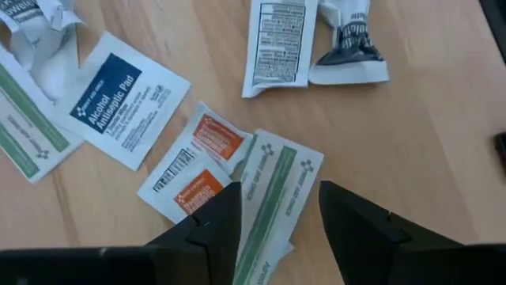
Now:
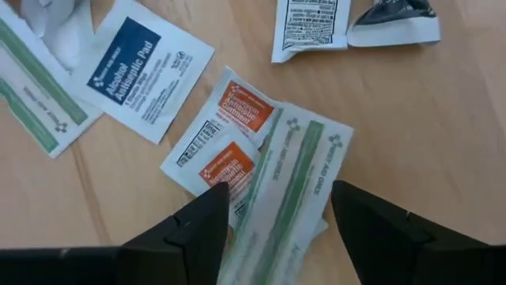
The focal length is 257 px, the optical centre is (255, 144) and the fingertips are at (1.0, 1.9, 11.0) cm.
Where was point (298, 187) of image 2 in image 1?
[270, 208]
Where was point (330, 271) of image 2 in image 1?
out of view
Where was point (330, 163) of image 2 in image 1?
[301, 186]
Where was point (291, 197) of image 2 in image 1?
[263, 218]
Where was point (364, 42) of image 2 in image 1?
[324, 80]
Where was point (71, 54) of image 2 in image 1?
[56, 85]
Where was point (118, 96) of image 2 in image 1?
[99, 125]
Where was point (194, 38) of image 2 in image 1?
[172, 73]
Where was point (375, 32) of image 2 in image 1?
[333, 71]
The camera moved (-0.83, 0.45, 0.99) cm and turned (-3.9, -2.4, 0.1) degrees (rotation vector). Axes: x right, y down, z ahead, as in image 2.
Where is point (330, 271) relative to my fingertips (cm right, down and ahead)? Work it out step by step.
Same point in image 1: out of view, so can't triangulate
Estimated depth: about 11.1 cm
Right of the camera = (x - centre x) * depth / focal length = (330 - 255) * 11.1 / 257 = 3.2 cm
Down from the camera = (y - centre y) * depth / focal length = (271 - 144) * 11.1 / 257 = 5.5 cm
Offset = (right, down, depth) - fingertips = (3.2, 5.5, 11.1) - (1.0, 1.9, 11.0) = (2.2, 3.6, 0.1) cm
Would the fingertips close on that exact spot? no
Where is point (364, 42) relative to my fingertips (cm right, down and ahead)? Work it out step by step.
Same point in image 1: (324, 80)
Lens distortion: small
Corrected for the turn = (324, 80) rotated by (3.9, 2.4, -0.1) degrees = (337, 60)
Shift in x = 337 - 364 = -27 px
Pixels from centre = 337 - 255 = 82 px
Depth = (focal length * move right - pixels from centre * move ahead) / shift = (257 * (-0.83) - 82 * 0.99) / (-27) = (-213.31 - 81.18) / (-27) = -294.49 / (-27) = 10.9 cm
Right of the camera = (x - centre x) * depth / focal length = (364 - 255) * 10.9 / 257 = 4.6 cm
Down from the camera = (y - centre y) * depth / focal length = (42 - 144) * 10.9 / 257 = -4.3 cm
Offset = (right, down, depth) - fingertips = (4.6, -4.3, 10.9) - (1.0, 1.9, 11.0) = (3.6, -6.2, -0.1) cm
Would the fingertips close on that exact spot? no
